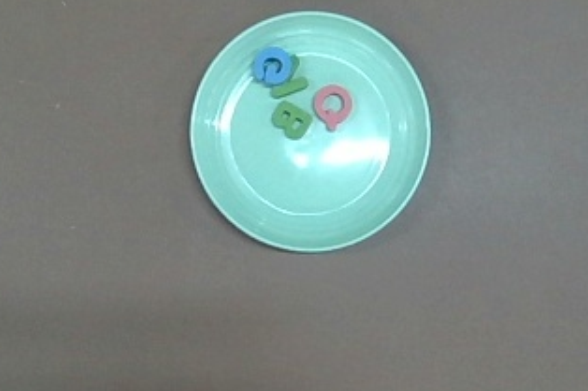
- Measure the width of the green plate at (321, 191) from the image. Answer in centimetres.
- My estimate is 19.7 centimetres.
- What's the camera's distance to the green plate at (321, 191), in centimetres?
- It's roughly 61.8 centimetres from the lens.
